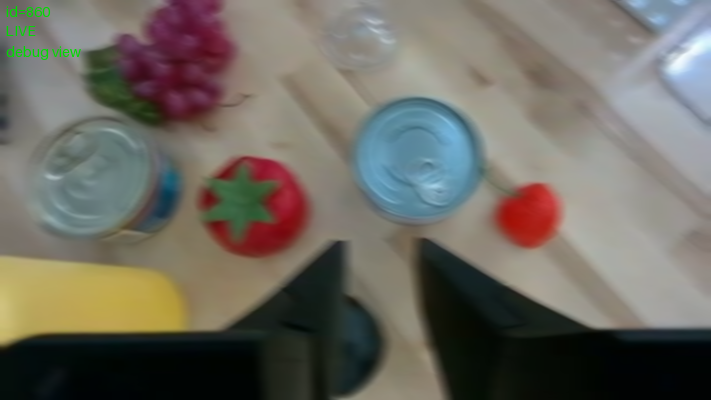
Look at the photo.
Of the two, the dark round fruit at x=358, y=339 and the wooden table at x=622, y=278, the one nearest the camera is the dark round fruit.
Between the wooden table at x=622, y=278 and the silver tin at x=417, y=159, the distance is 163 millimetres.
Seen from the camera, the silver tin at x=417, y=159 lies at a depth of 241 millimetres.
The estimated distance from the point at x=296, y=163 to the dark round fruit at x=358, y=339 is 138 millimetres.
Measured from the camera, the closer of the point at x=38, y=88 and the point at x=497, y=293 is the point at x=497, y=293.
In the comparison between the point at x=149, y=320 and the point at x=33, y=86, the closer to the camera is the point at x=149, y=320.
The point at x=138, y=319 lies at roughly 199 millimetres from the camera.
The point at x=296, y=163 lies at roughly 277 millimetres from the camera.
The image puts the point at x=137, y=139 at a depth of 245 millimetres.
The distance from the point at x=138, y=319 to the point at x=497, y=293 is 201 millimetres.
